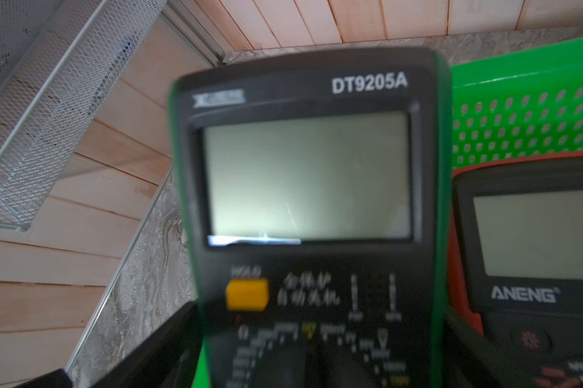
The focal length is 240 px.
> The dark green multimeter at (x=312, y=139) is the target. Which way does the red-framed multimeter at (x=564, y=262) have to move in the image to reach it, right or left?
Left
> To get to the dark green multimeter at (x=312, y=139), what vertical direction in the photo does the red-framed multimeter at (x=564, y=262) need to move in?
Up
